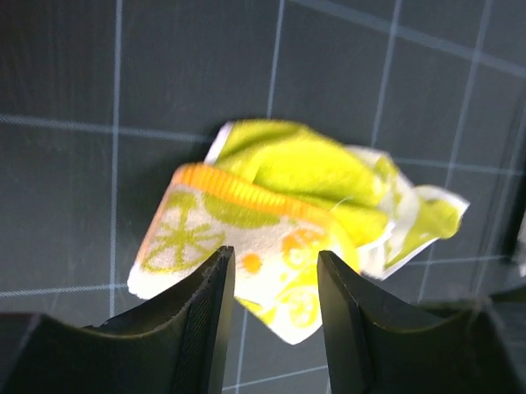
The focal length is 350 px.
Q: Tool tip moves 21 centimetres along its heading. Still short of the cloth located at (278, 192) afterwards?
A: no
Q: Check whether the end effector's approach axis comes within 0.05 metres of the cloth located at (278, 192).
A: no
